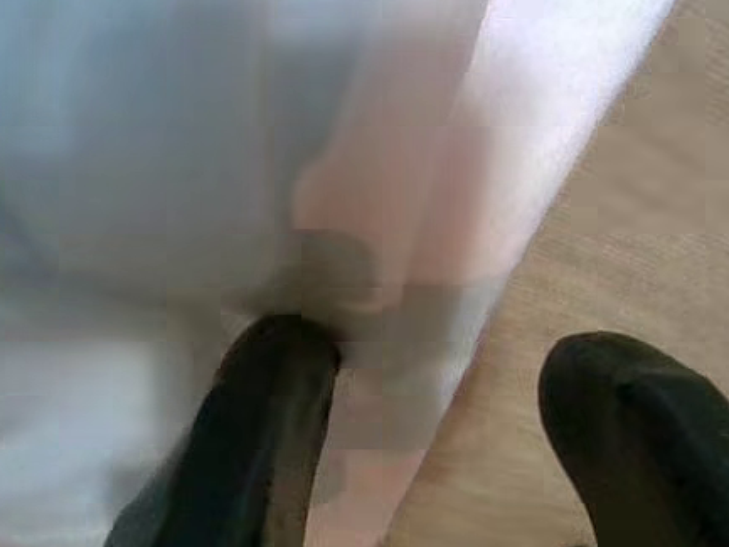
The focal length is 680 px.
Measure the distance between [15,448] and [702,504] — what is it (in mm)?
94

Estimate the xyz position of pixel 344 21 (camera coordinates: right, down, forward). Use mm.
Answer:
(-2, -25, 68)

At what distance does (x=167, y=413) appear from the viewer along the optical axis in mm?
103

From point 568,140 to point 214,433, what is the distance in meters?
0.054

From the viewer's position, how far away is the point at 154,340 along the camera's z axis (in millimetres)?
95

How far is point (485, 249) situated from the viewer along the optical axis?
0.293 feet

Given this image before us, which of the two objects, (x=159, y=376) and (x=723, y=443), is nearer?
(x=723, y=443)

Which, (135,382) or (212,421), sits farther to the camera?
(135,382)

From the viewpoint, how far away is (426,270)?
89mm

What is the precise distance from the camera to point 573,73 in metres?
0.079

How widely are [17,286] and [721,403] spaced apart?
0.085 meters

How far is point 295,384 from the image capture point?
0.243 ft

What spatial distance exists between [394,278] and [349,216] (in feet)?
0.040

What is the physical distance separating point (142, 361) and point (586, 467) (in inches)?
2.46

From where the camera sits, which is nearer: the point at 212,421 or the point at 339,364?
the point at 212,421

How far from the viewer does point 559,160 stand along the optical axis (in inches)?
3.40

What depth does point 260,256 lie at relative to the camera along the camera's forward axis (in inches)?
3.33

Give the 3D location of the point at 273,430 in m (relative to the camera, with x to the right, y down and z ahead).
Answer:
(-0.009, 0.016, 0.067)

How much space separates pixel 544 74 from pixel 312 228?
0.032 m

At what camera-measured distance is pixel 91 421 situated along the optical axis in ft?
0.334

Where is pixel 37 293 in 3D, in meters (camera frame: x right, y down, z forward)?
(-0.042, 0.003, 0.089)
